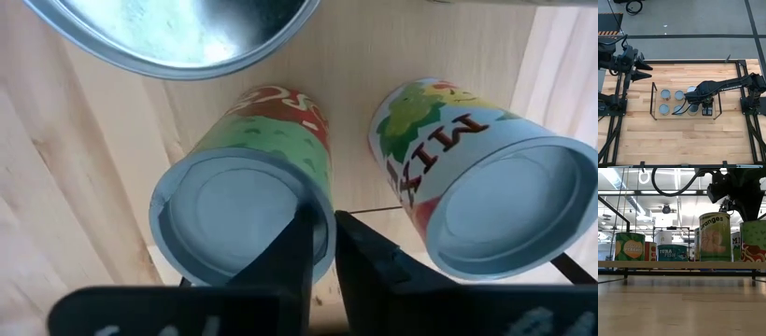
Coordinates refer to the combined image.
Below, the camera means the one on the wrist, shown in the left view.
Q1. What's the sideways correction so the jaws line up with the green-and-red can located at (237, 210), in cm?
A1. left by 3.3 cm

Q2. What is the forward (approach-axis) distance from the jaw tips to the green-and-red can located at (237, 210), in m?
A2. around 0.008 m

